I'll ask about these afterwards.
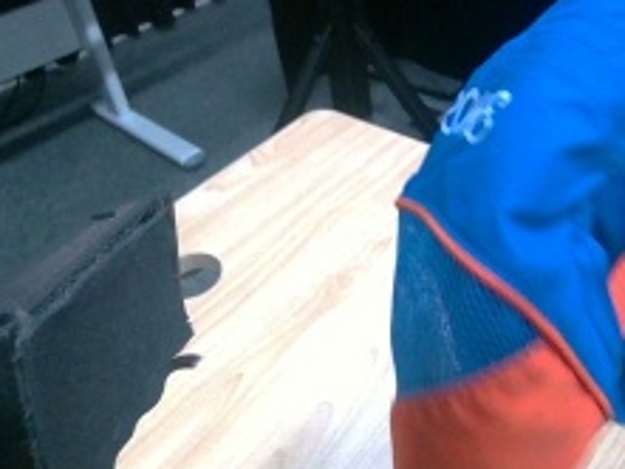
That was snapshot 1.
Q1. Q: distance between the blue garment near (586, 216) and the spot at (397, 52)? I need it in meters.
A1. About 1.741 m apart.

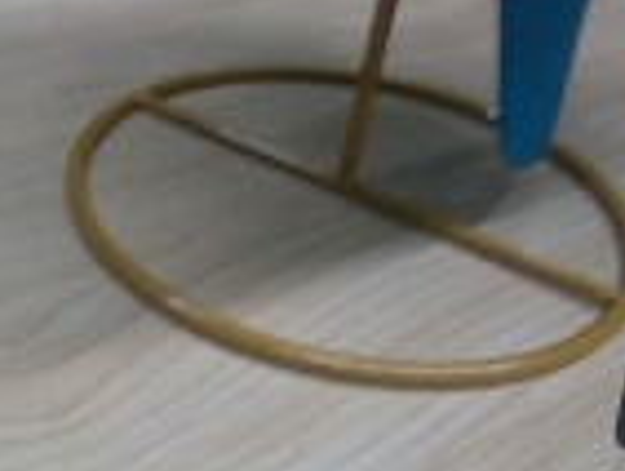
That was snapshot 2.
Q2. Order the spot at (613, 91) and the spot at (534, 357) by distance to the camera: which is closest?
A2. Looks like the spot at (534, 357).

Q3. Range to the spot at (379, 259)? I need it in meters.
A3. The depth is 0.264 m.

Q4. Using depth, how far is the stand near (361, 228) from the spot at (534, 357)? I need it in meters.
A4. Estimated: 0.060 m.

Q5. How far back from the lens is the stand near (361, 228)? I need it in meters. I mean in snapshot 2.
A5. I'd say 0.275 m.

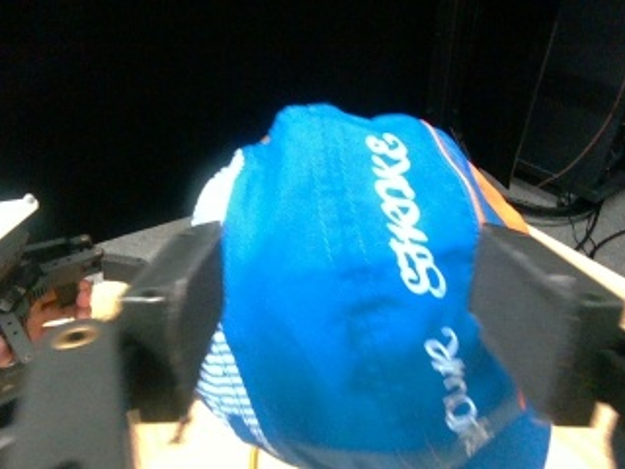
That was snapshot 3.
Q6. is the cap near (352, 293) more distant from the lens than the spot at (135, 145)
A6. no

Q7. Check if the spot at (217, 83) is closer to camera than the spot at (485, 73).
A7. yes

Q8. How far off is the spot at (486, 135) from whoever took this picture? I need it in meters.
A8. The spot at (486, 135) sits about 1.460 m away.

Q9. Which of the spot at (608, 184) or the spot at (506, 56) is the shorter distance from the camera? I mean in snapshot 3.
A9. The nearer one is the spot at (506, 56).

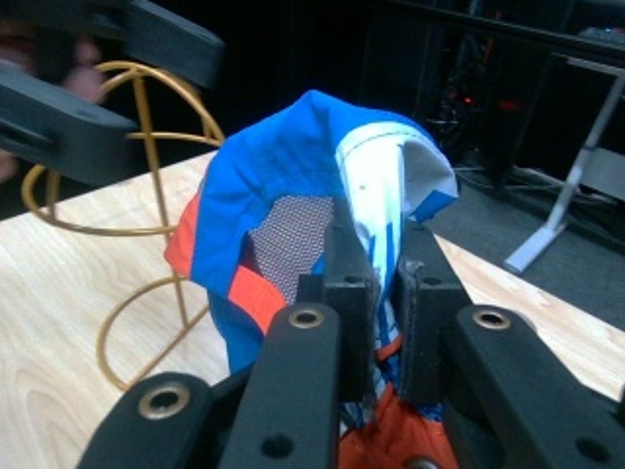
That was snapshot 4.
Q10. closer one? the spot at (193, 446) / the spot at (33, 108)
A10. The spot at (193, 446), by the look of it.

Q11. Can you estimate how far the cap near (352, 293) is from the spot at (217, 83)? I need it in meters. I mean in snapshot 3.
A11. Approximately 1.075 m.

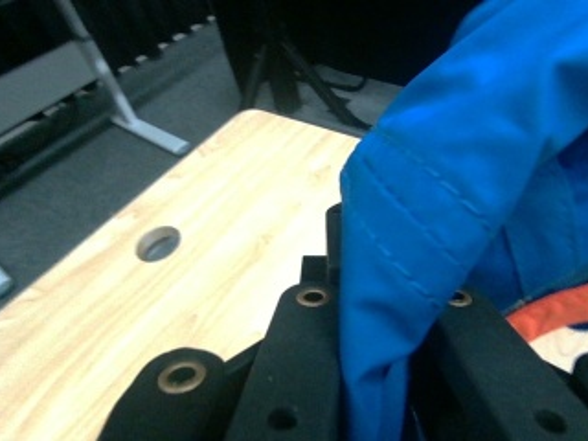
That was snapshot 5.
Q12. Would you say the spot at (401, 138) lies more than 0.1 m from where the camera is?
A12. no

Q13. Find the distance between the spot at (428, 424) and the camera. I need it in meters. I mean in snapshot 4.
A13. Its depth is about 0.084 m.

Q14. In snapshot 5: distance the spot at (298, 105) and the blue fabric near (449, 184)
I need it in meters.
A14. It's about 1.647 m.

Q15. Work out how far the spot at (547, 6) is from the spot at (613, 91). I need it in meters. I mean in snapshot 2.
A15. My estimate is 0.150 m.

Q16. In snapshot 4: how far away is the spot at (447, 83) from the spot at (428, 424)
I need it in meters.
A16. I'd say 2.048 m.

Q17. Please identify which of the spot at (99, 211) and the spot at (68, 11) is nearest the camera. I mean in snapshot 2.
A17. Going with the spot at (99, 211).

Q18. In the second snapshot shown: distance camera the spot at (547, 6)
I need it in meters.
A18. Approximately 0.240 m.

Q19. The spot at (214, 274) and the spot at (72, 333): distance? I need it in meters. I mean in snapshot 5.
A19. Estimated: 0.141 m.

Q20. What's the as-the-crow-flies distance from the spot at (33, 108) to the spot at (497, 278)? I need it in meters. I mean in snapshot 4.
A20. Looks like 0.519 m.

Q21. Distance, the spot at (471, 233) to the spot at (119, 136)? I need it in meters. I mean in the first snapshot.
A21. I'd say 1.850 m.

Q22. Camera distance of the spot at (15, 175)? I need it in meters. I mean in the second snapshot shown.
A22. About 0.269 m from the camera.

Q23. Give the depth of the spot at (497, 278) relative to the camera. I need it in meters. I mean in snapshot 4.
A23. The spot at (497, 278) sits about 0.527 m away.

